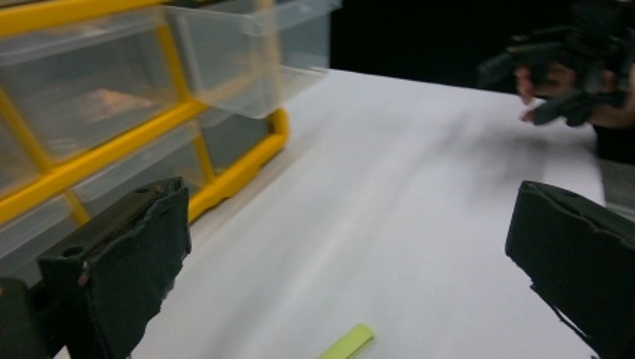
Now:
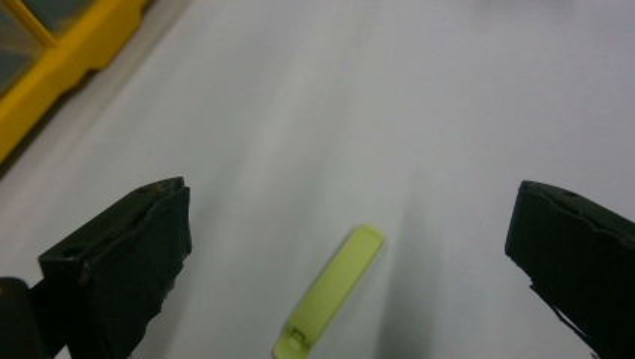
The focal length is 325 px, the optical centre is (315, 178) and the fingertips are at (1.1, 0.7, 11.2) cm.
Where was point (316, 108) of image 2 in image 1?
[351, 246]
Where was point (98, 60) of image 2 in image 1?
[229, 192]
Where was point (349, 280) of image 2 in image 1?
[343, 355]
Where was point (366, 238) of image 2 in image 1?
[362, 332]
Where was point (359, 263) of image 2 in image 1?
[353, 347]
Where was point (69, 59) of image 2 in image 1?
[217, 191]
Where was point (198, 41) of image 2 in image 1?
[288, 190]
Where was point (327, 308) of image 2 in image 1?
out of view
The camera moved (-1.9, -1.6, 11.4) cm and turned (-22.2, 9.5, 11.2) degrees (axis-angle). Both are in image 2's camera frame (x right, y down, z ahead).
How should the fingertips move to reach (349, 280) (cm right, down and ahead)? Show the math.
Same point in image 1: (343, 355)
Lens distortion: small
With the camera's turn undone = (343, 355) rotated by (22.2, -9.5, -11.2) degrees = (307, 212)
Parallax in y = 212 − 280 = -68 px
Pixels from centre = 212 − 178 = 34 px
Depth = (focal length × move down − pixels from centre × move ahead) / parallax = (325 × (-1.6) − 34 × 11.4) / (-68) = (-520 − 387.6) / (-68) = -907.6 / (-68) = 13.3 cm
Right of the camera = (x − centre x) × depth / focal length = (349 − 315) × 13.3 / 325 = 1.4 cm
Down from the camera = (y − centre y) × depth / focal length = (280 − 178) × 13.3 / 325 = 4.2 cm
Offset = (right, down, depth) − fingertips = (1.4, 4.2, 13.3) − (1.1, 0.7, 11.2) = (0.3, 3.5, 2.1) cm
Between the fingers? no
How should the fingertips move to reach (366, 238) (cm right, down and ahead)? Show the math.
Same point in image 1: (362, 332)
Lens distortion: small
With the camera's turn undone = (362, 332) rotated by (22.2, -9.5, -11.2) degrees = (320, 190)
Parallax in y = 190 − 238 = -48 px
Pixels from centre = 190 − 178 = 12 px
Depth = (focal length × move down − pixels from centre × move ahead) / parallax = (325 × (-1.6) − 12 × 11.4) / (-48) = (-520 − 136.8) / (-48) = -656.8 / (-48) = 13.7 cm
Right of the camera = (x − centre x) × depth / focal length = (366 − 315) × 13.7 / 325 = 2.1 cm
Down from the camera = (y − centre y) × depth / focal length = (238 − 178) × 13.7 / 325 = 2.5 cm
Offset = (right, down, depth) − fingertips = (2.1, 2.5, 13.7) − (1.1, 0.7, 11.2) = (1.0, 1.8, 2.5) cm
Between the fingers? no
